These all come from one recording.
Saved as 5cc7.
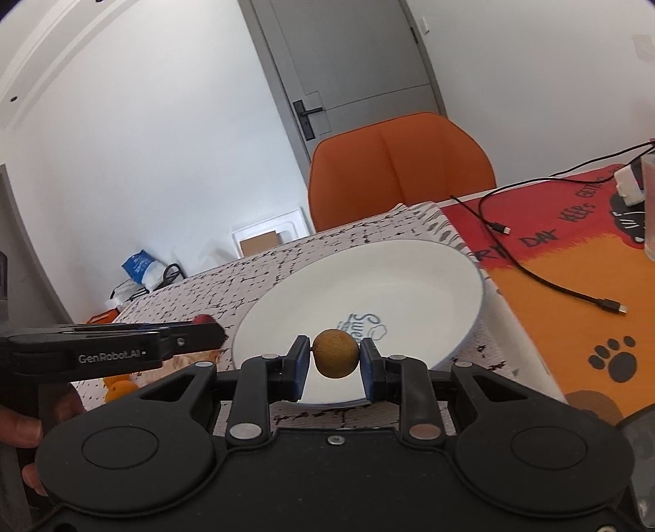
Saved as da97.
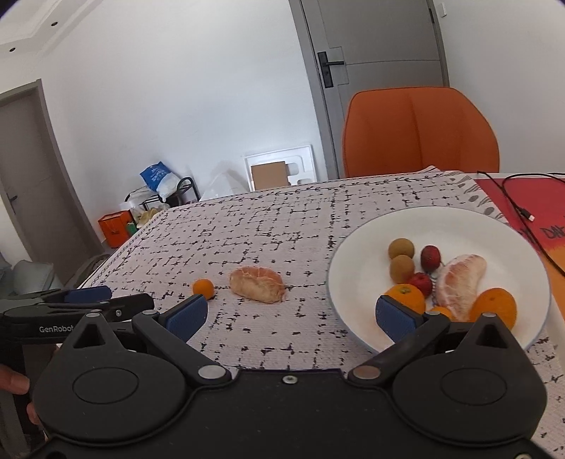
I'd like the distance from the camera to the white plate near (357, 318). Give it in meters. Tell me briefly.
Maybe 0.189 m.
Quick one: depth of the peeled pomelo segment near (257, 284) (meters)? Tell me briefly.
Around 0.269 m.
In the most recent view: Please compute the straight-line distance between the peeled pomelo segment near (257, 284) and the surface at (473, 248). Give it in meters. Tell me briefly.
roughly 0.233 m
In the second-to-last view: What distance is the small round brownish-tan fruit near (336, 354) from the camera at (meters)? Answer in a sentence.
It's about 0.123 m away.
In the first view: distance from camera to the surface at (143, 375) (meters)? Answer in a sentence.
The depth is 0.302 m.
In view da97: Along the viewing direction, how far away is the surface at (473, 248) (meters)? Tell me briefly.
Maybe 0.228 m.
